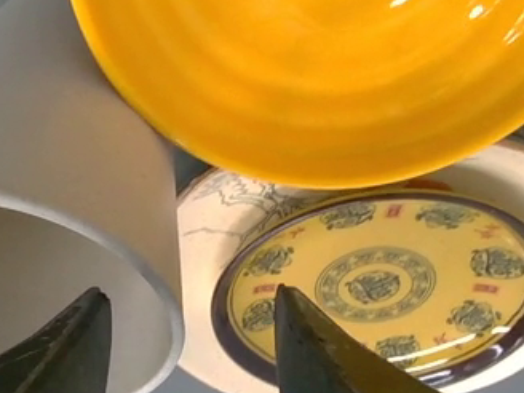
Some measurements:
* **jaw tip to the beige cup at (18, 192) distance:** 52 mm
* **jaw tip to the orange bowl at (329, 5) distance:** 89 mm
